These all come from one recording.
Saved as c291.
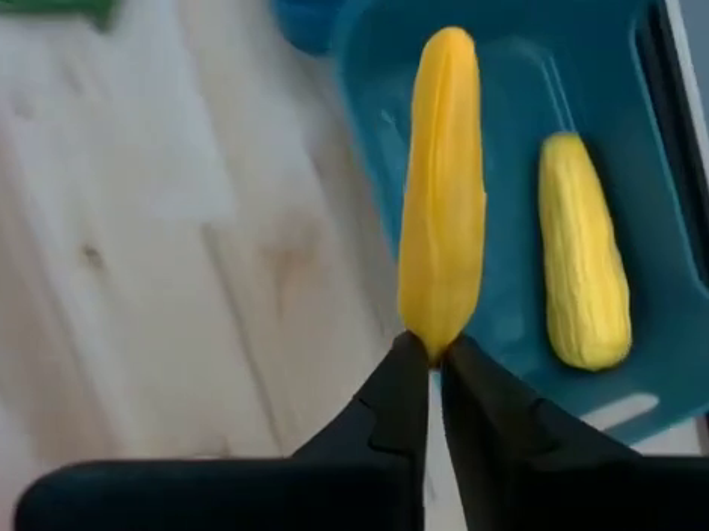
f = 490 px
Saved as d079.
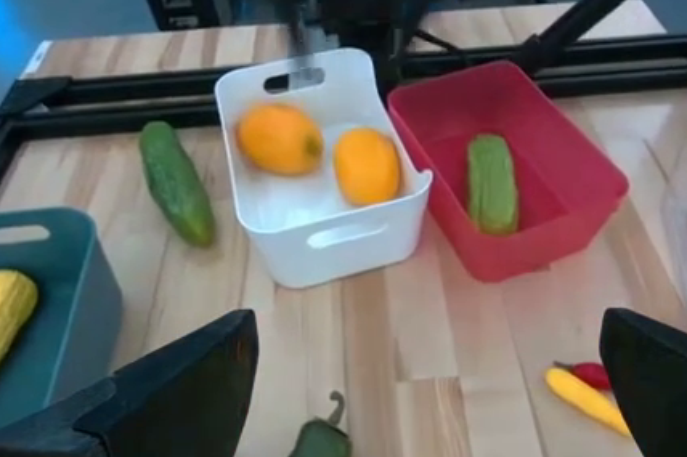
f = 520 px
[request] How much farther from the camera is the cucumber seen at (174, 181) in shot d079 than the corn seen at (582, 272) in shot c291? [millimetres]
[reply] 192 mm.
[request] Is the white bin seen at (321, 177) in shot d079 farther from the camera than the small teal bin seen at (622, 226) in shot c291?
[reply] Yes.
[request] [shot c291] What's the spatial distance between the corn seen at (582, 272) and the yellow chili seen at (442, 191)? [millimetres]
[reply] Roughly 175 mm.
